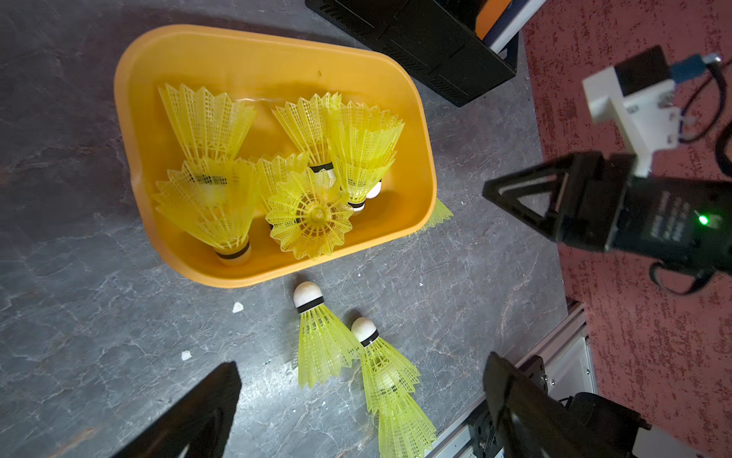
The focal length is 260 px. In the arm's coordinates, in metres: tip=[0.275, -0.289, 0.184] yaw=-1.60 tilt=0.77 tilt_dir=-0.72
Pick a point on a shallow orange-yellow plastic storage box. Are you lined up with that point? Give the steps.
Shallow orange-yellow plastic storage box: pixel (258, 60)
Going straight down, the gripper lands at: (266, 302)
Error right in the image ≈ -0.022 m
Error up in the image ≈ 0.185 m
Image right, in the arm's axes = (cos(yaw), sin(yaw)) = (cos(-1.60), sin(-1.60)) = (-0.029, -1.000)
Image up, in the arm's axes = (-sin(yaw), cos(yaw)) = (1.000, -0.029)
Move = error right * image right + error up * image up = -0.022 * (-0.029, -1.000) + 0.185 * (1.000, -0.029) = (0.186, 0.017) m
Goal = tip + move = (0.275, -0.289) + (0.186, 0.017) = (0.461, -0.272) m
Length of the move = sqrt(0.186^2 + 0.017^2) = 0.187 m
Lined up (within 0.02 m)? 0.187 >= 0.02, so no
